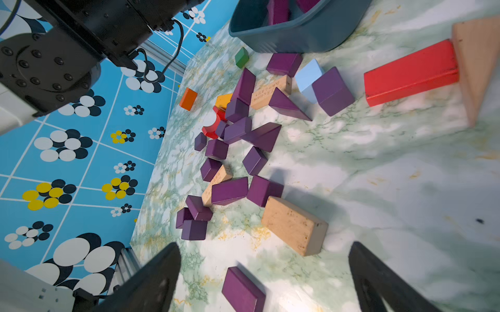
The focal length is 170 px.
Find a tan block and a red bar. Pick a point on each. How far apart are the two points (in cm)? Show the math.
Tan block: at (295, 225), depth ≈ 15.9 cm
Red bar: at (424, 70), depth ≈ 14.0 cm
Difference in the image plane ≈ 15.9 cm
Depth difference = 15.9 − 14.0 = 1.9 cm
Straight-line distance = √(difference in the image plane² + depth difference²) = √(15.9² + 1.9²) = 16.0 cm
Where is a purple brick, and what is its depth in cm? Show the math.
Location: (334, 95)
Edges: (321, 75), (341, 109)
Size in pixels = √((341 − 321)² + (109 − 75)²) = 39 px
Physical size ≈ 4.0 cm
Distance from the camera = focal length × physical size / size in pixels = 170 × 4.0 / 39 = 17.4 cm
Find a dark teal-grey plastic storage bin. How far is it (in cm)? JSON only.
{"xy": [313, 31], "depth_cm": 19.8}
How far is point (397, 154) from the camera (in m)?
0.148
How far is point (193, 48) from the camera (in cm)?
68.9
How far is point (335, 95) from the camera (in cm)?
17.5
